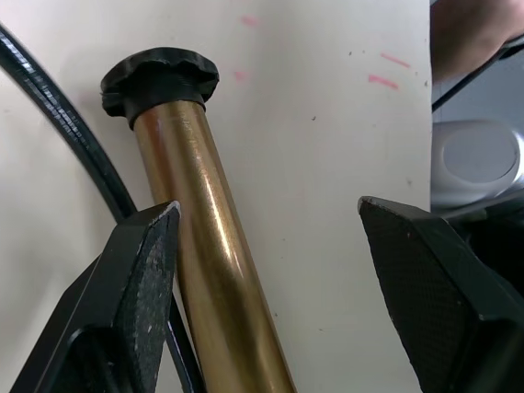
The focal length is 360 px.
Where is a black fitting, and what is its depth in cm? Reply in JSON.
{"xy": [159, 75], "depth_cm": 12.7}
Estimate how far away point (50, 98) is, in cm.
9.4
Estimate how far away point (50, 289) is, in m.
0.118
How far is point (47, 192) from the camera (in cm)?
12.7
